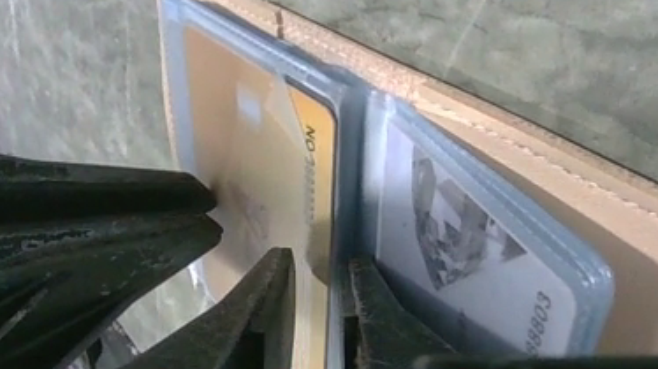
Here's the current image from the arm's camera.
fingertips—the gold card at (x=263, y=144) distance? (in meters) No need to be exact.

roughly 0.03 meters

